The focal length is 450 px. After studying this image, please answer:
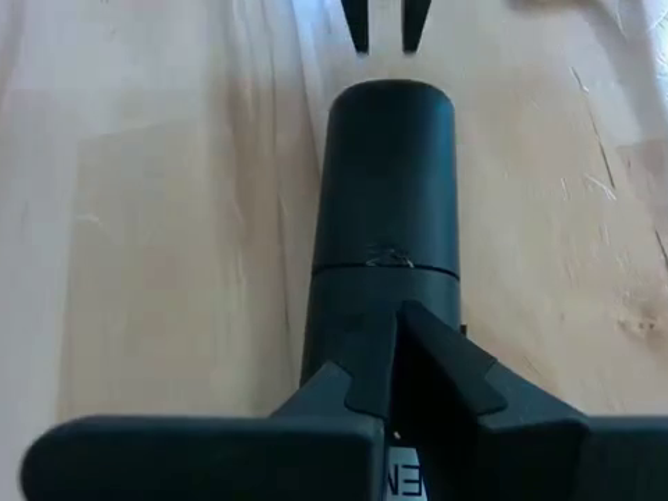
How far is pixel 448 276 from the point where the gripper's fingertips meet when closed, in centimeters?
1.7

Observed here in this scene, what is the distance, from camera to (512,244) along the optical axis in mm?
125

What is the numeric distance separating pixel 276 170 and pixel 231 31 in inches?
2.56

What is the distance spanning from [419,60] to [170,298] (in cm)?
11.3

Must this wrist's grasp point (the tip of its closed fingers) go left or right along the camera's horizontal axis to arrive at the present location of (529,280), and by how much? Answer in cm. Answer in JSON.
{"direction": "right", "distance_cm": 3.6}

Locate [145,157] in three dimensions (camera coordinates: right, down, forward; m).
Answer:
(-0.061, -0.030, 0.151)

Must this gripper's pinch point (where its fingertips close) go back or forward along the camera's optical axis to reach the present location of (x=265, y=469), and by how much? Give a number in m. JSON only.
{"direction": "back", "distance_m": 0.072}

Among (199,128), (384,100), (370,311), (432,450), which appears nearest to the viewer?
(432,450)

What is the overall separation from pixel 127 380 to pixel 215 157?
0.233ft

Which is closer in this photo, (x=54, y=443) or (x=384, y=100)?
(x=54, y=443)

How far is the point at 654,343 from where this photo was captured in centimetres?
11.0

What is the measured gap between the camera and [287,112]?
152 millimetres

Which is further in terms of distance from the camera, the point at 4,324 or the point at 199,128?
the point at 199,128

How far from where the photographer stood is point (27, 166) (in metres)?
0.155

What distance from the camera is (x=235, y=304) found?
5.02 inches

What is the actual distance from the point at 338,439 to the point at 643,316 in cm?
11.3

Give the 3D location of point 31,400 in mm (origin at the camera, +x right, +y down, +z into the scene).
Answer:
(-80, 39, 123)

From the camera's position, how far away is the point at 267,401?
116 millimetres

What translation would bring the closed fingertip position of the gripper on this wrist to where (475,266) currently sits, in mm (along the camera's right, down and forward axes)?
(22, -15, 16)

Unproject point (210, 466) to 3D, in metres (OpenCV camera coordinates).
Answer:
(-0.010, 0.017, 0.036)

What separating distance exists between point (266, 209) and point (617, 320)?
4.04 inches

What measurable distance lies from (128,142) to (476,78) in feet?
0.389

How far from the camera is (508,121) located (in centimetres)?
14.2

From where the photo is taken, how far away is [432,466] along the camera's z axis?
77 mm

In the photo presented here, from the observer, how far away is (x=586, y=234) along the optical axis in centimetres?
12.4

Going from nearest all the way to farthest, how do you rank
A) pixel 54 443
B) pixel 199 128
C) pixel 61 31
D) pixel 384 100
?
pixel 54 443 → pixel 384 100 → pixel 199 128 → pixel 61 31

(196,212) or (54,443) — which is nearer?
(54,443)
